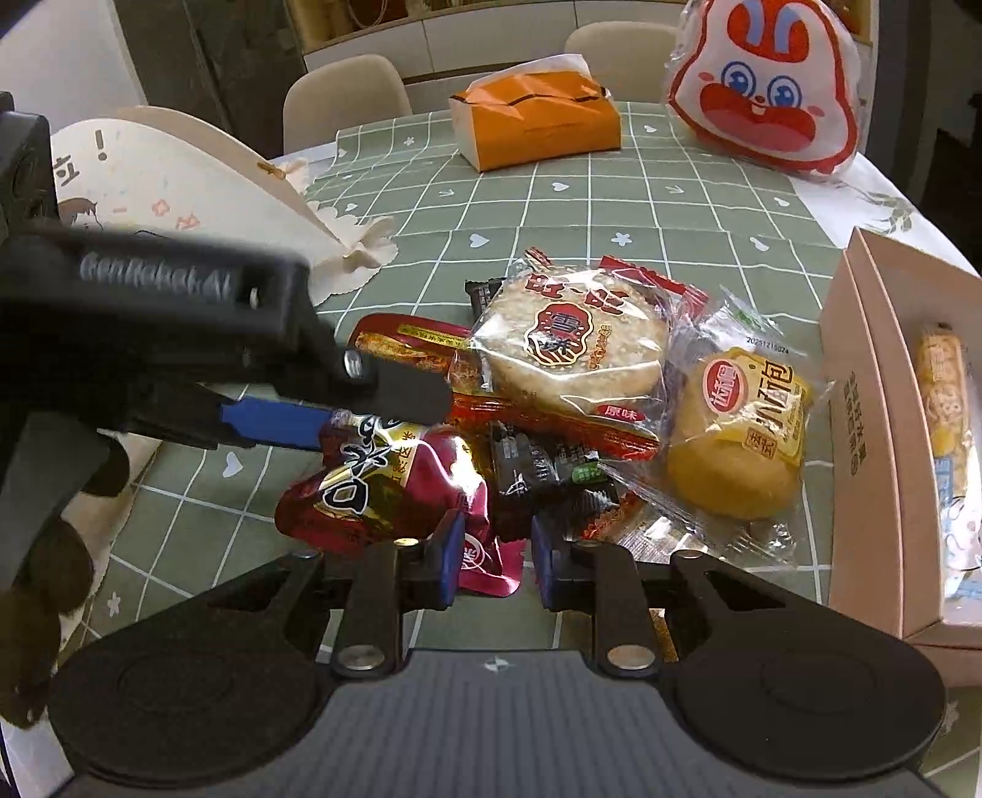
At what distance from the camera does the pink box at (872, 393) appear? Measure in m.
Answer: 0.131 metres
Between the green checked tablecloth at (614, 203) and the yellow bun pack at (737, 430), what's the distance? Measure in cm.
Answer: 24.7 centimetres
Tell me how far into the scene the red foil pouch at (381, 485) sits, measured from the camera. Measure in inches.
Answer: 6.5 inches
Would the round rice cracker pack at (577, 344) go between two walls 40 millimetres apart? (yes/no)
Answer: no
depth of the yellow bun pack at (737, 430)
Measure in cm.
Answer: 14.2 centimetres
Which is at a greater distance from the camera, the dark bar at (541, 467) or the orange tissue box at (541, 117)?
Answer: the orange tissue box
